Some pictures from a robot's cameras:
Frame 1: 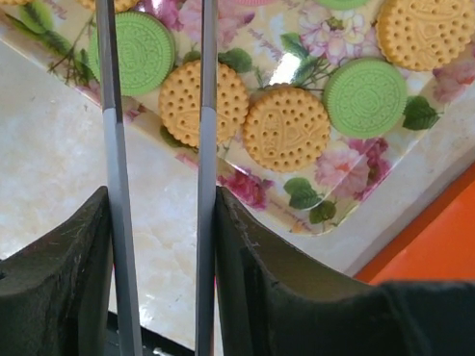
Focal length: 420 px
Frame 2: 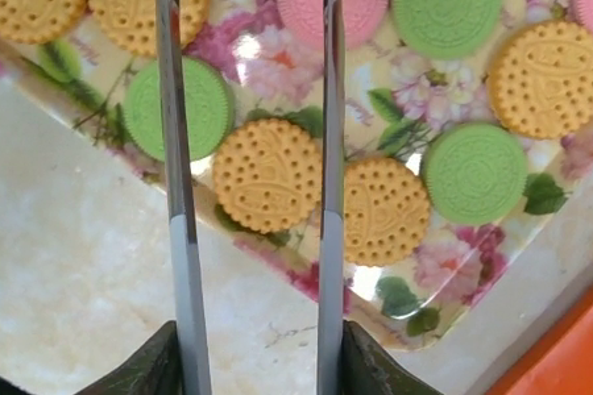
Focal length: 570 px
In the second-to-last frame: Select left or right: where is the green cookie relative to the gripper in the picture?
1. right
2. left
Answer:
2
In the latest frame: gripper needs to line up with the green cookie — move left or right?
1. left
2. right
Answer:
2
